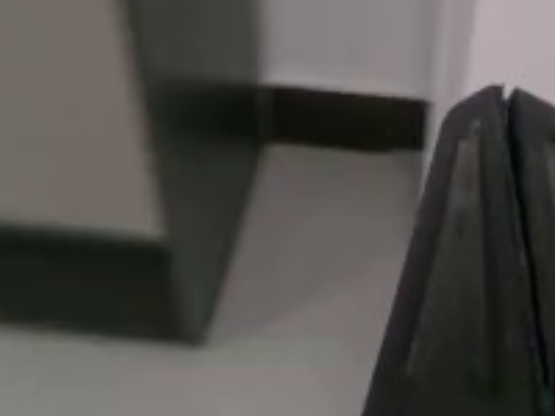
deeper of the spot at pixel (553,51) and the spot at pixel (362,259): the spot at pixel (362,259)
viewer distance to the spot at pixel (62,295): 802 millimeters
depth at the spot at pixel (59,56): 566 millimeters
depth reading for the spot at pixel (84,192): 657 millimeters
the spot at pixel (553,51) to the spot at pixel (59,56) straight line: 293 millimeters
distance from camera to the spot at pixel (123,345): 793 millimeters
